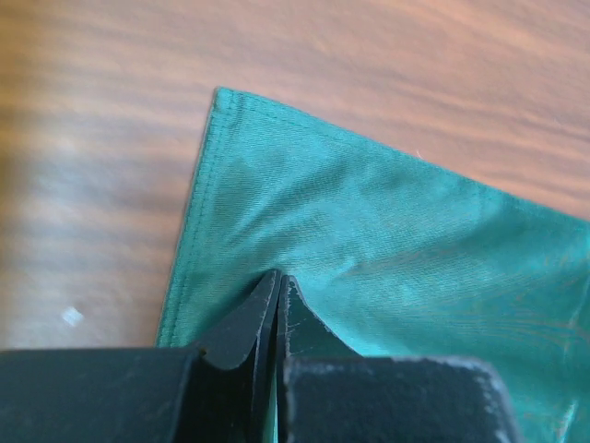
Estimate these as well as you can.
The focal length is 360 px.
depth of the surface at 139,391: 0.031 m
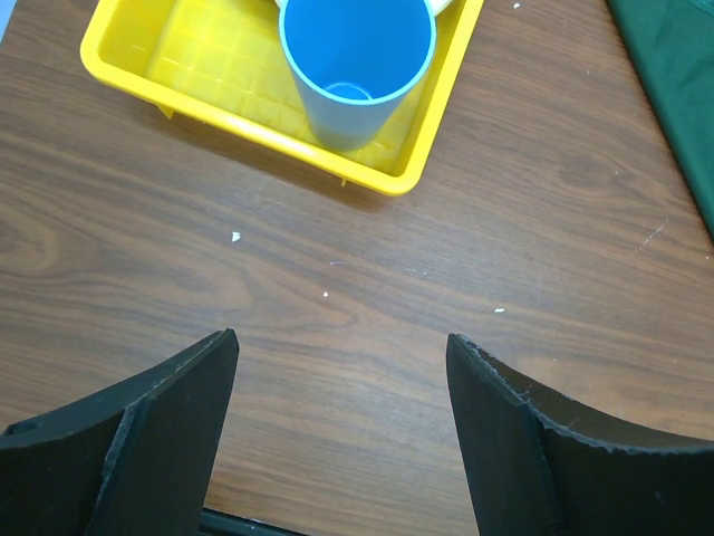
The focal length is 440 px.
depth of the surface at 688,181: 0.397 m
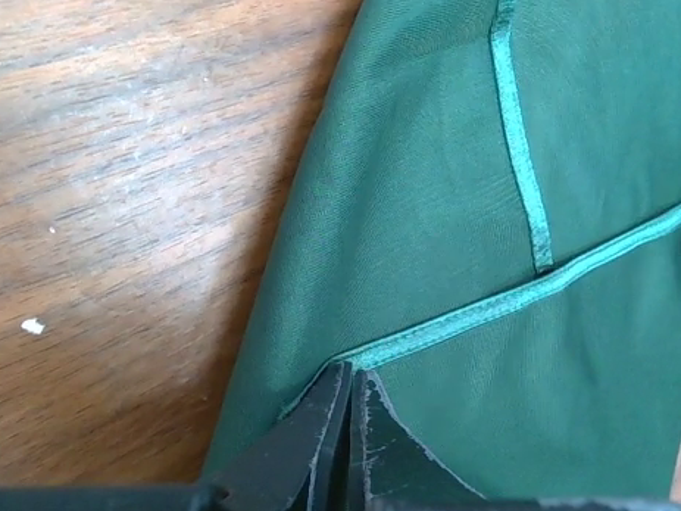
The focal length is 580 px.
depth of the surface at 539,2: 0.189 m
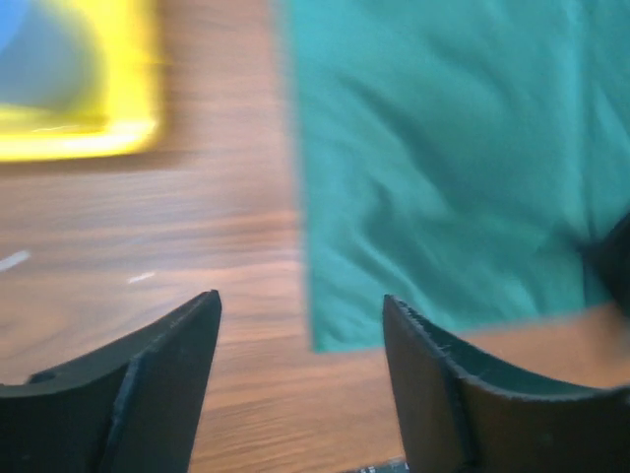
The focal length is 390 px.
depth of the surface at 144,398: 0.083 m
